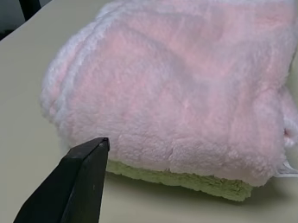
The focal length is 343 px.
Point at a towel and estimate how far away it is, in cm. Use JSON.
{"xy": [181, 79], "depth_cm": 17.4}
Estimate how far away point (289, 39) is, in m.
0.208
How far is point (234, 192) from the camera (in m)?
0.193
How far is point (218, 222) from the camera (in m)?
0.194
